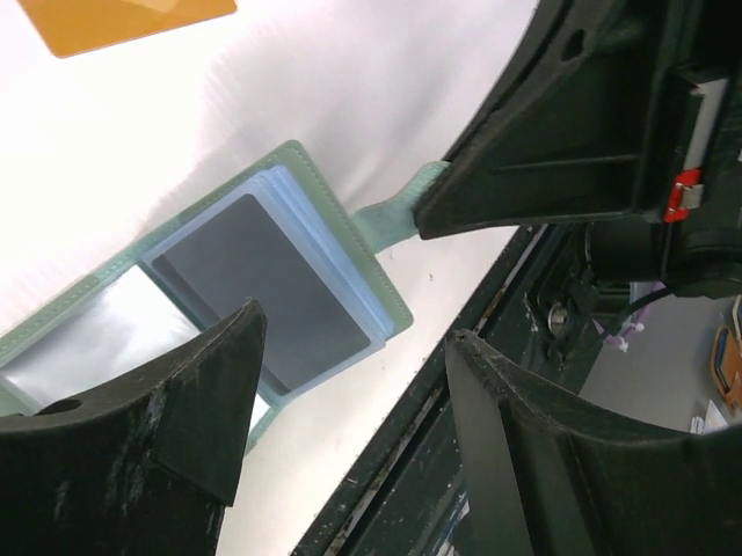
How far left or right should I steer the arm to line up with the tan-gold credit card? In metres, please. Answer in a sentence.
Centering the tool tip on the tan-gold credit card calls for a sideways translation of 0.111 meters left.
